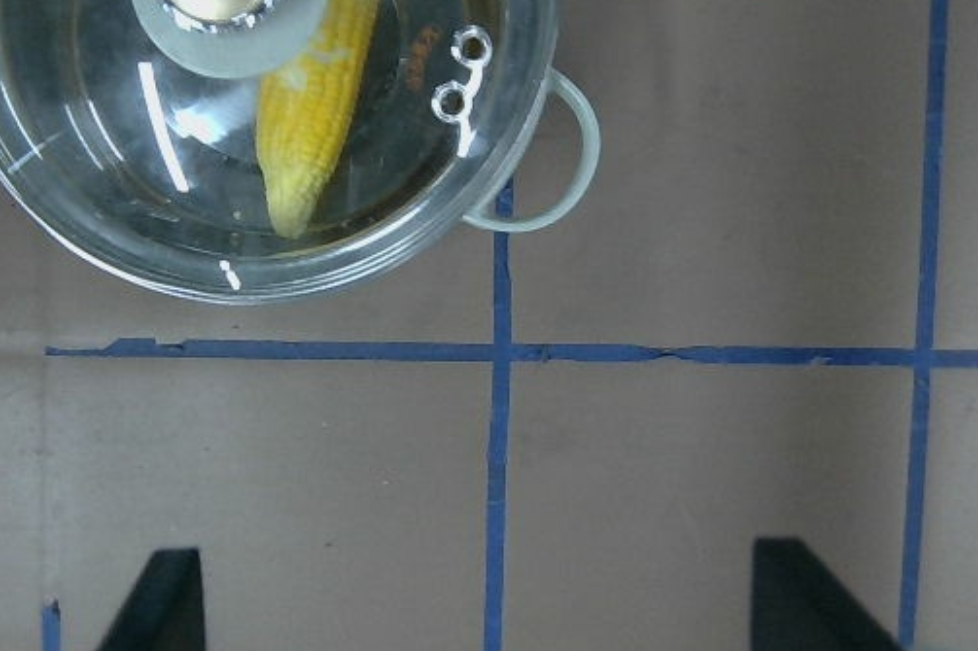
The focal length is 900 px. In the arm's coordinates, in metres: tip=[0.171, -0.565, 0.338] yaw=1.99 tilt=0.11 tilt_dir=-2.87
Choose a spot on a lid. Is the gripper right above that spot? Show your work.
Lid: pixel (247, 2)
Spot straight below the gripper: (420, 349)
Gap right in the picture ≈ -0.060 m
Gap up in the picture ≈ 0.137 m
Picture right, in the arm's axes = (cos(yaw), sin(yaw)) = (cos(1.99), sin(1.99)) = (-0.407, 0.913)
Picture up, in the arm's axes = (-sin(yaw), cos(yaw)) = (-0.913, -0.407)
Move = gap right × picture right + gap up × picture up = -0.060 × (-0.407, 0.913) + 0.137 × (-0.913, -0.407) = (-0.101, -0.111) m
Target = tip + move = (0.171, -0.565) + (-0.101, -0.111) = (0.070, -0.676) m
Length of the move = √((-0.101)² + (-0.111)²) = 0.150 m
Lined up (within 0.02 m)? 0.150 ≥ 0.02, so no
